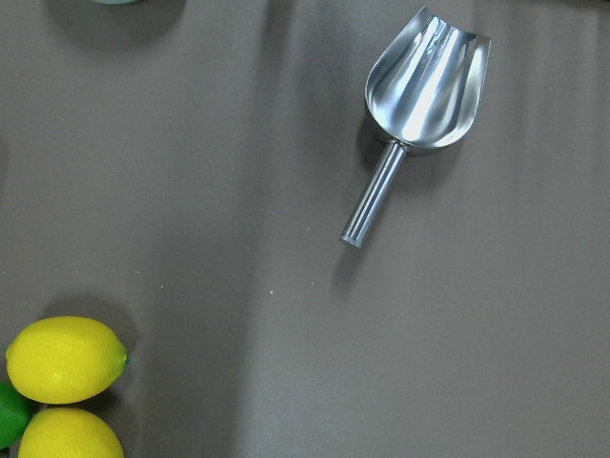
**Question:** Is the point at [29, 339] nearer the camera than the point at [406, 107] is?
A) Yes
B) No
**Answer:** A)

**Question:** For this image, is the point at [320, 182] less than 18 cm away from the camera?
A) No
B) Yes
**Answer:** A)

**Question:** What's the as-the-crow-flies distance from the point at [406, 107] to the point at [347, 184]?
A) 12.9 cm
B) 19.6 cm
C) 5.6 cm
D) 8.5 cm
**Answer:** D)

**Question:** Need depth of the point at [465, 394] from the camera.
A) 19.0 cm
B) 39.2 cm
**Answer:** B)

**Question:** Compute the depth of the point at [347, 184] in camera coordinates.
A) 72.4 cm
B) 128.9 cm
C) 40.7 cm
D) 22.9 cm
**Answer:** C)

**Question:** What's the camera's distance to the point at [340, 151]?
A) 40.9 cm
B) 88.7 cm
C) 192.3 cm
**Answer:** A)

**Question:** Less than 76 cm from the camera: is that where the point at [411, 279] is?
A) Yes
B) No
**Answer:** A)

**Question:** distance from the point at [340, 151] to the point at [411, 279]?
A) 13.4 cm
B) 28.5 cm
C) 60.7 cm
D) 6.3 cm
**Answer:** A)

